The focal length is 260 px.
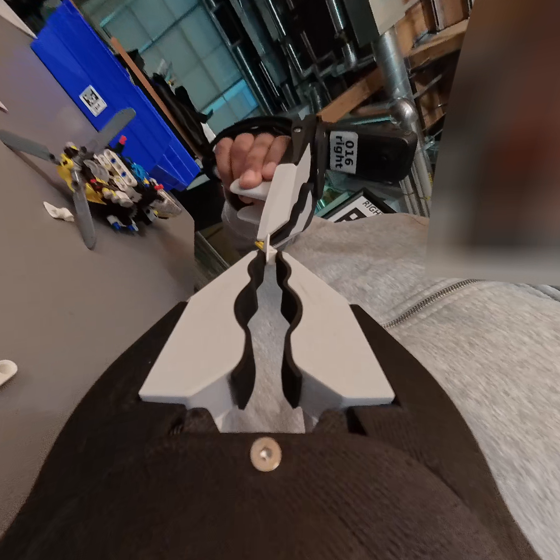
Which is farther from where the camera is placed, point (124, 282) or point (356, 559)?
point (124, 282)

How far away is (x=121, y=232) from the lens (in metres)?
0.286

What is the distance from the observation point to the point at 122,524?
41mm

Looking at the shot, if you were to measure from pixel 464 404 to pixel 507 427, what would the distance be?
0.071 feet

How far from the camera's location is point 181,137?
1.619m

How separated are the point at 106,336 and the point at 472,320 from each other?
10.60 inches

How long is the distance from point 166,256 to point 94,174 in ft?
0.491

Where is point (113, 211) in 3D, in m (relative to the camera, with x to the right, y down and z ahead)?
(-0.179, -0.073, 0.271)

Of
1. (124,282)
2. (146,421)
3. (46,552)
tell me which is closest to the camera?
(46,552)

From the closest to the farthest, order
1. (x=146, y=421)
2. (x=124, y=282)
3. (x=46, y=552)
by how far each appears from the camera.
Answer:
(x=46, y=552) < (x=146, y=421) < (x=124, y=282)

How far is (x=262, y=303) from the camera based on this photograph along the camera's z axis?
310 millimetres

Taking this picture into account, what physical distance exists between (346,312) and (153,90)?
73.50 inches

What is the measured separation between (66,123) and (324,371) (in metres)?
0.483

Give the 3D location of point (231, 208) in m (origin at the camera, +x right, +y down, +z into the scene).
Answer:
(-0.069, -0.098, 0.354)

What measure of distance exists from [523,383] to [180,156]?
0.732 meters

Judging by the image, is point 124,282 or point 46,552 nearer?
point 46,552

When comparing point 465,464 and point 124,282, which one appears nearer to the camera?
point 465,464

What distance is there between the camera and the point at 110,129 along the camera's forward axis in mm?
200

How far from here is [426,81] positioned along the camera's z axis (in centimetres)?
284.9

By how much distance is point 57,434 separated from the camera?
0.365 ft

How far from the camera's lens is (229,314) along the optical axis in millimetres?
88

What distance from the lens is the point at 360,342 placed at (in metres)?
0.080

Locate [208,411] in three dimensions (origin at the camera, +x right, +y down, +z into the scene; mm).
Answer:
(-17, 30, 60)
